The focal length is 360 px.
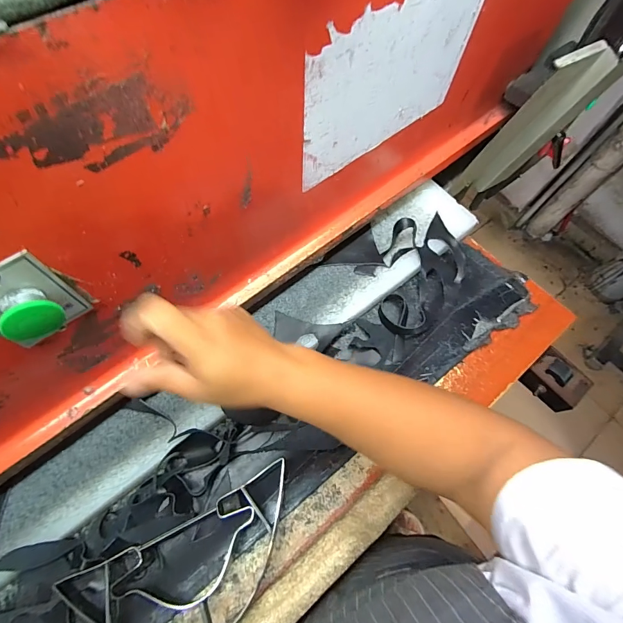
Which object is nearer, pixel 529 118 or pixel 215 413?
pixel 215 413

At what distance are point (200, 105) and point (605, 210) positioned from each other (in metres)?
2.069

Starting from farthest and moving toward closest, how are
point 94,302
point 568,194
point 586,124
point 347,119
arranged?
point 568,194 > point 586,124 > point 347,119 > point 94,302

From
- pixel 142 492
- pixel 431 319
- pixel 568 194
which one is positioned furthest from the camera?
pixel 568 194

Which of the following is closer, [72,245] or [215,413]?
[72,245]

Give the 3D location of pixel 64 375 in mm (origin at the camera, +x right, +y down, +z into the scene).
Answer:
(-254, 66, 369)

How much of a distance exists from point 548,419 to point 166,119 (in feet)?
5.512

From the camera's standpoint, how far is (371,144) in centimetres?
44.5

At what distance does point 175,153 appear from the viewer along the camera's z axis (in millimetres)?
268

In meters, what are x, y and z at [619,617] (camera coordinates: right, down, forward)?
(0.149, 0.148, 0.173)

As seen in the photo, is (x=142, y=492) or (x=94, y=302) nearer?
(x=94, y=302)

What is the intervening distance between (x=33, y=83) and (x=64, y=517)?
43.6 cm

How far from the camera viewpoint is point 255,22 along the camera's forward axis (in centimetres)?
23.7

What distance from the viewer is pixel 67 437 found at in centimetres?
41.7

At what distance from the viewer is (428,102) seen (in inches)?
18.40

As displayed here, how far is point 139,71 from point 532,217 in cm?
204.5

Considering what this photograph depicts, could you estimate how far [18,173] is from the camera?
20.8 centimetres

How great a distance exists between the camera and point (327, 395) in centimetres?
30.4

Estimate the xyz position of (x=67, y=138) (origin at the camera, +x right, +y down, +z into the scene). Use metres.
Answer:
(-0.142, -0.100, 0.211)

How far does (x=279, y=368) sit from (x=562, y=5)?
0.661 meters

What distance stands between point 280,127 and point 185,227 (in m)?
0.123

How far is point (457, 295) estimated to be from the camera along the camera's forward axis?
578 millimetres

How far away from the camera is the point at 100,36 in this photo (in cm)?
18.7
